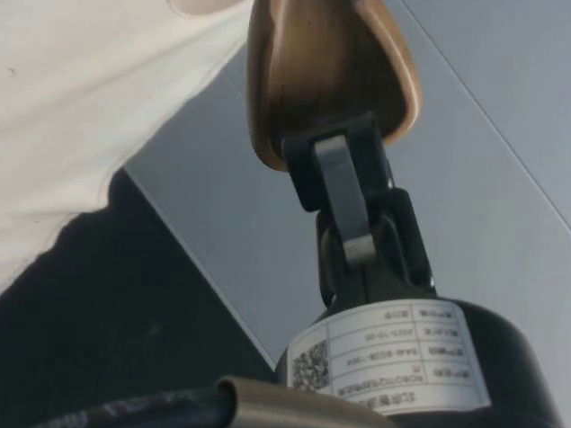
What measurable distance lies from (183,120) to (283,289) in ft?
1.553

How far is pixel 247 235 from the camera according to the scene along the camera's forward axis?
1305 mm

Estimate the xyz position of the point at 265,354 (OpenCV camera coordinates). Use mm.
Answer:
(-49, 352, 1364)

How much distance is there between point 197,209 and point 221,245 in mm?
111

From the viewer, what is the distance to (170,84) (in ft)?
1.771

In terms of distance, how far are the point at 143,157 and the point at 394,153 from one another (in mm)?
639

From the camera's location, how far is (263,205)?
1.257m

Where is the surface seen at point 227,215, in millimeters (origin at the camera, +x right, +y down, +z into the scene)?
(-142, 3, 1330)

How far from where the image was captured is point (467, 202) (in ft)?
4.033

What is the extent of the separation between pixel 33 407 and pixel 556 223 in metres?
1.118

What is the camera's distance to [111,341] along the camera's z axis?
1.210m

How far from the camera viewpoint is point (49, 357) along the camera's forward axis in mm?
1135

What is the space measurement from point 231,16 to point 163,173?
37.45 inches

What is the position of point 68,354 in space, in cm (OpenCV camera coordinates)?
(-45.5, 29.6, 115.6)

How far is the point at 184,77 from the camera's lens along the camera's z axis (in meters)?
0.549

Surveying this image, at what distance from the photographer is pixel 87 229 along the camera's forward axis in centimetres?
132.5

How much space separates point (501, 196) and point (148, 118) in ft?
2.852

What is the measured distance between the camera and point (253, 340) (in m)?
1.368
